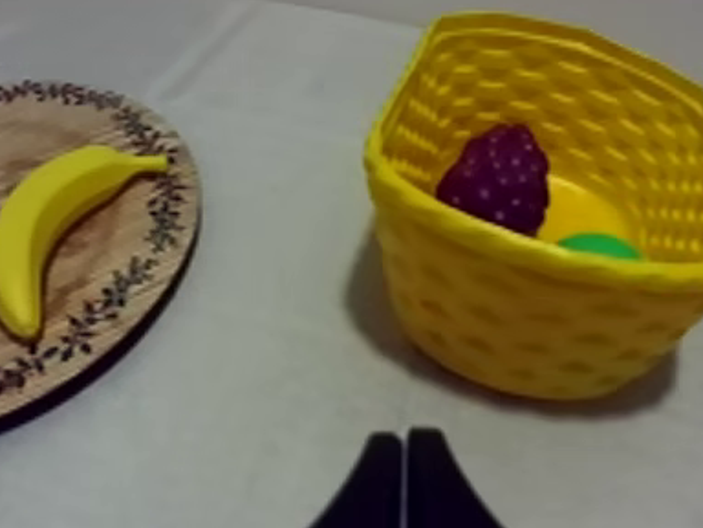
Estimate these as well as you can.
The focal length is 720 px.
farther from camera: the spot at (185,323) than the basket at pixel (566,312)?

yes

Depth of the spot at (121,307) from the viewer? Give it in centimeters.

About 33.1 cm.

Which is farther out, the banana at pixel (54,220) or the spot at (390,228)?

The banana at pixel (54,220), I'd say.

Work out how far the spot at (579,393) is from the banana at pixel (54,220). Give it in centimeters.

The distance is about 28.0 cm.

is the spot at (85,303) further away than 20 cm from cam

yes

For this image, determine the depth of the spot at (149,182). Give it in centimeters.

About 40.5 cm from the camera.

